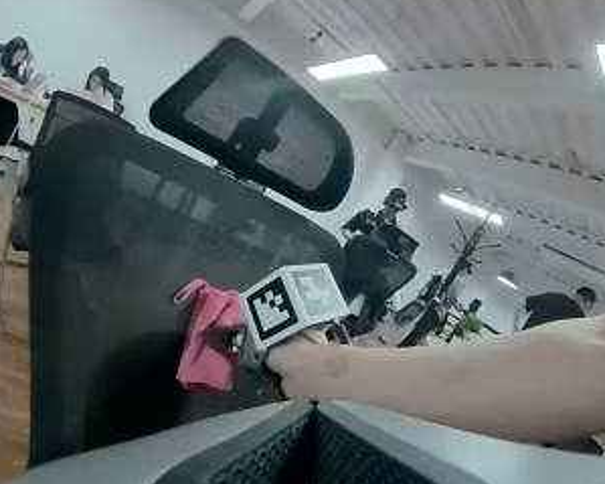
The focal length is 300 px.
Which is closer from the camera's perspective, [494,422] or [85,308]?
[494,422]

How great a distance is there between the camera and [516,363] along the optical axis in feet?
0.596

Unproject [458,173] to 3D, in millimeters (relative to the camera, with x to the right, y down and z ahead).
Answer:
(2209, -999, 4035)

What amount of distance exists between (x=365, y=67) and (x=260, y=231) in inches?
102.84

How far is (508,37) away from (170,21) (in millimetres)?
3397

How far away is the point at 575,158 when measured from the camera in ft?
8.169

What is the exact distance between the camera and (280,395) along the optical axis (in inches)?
11.86

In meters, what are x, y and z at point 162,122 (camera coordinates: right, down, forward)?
(-0.170, -0.147, 0.345)

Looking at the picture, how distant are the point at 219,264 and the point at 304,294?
17.6 cm

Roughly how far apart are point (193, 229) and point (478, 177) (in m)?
4.252

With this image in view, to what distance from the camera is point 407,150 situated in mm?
4753

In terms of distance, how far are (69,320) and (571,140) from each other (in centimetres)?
365.6

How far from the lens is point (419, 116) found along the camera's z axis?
3.932 metres

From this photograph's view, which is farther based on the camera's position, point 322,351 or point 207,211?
point 207,211

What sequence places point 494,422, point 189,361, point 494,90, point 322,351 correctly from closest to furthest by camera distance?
point 494,422
point 322,351
point 189,361
point 494,90

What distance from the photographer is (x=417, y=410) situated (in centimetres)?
20.6

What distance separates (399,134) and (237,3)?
3044mm

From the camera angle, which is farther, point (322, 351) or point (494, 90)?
point (494, 90)

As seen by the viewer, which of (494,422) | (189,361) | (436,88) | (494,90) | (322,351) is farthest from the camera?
(436,88)

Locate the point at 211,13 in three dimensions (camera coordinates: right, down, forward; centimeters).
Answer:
(-108.0, -271.9, 310.6)

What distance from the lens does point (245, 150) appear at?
434 mm

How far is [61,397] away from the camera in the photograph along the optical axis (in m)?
0.282

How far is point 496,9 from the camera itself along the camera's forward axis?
5.362ft
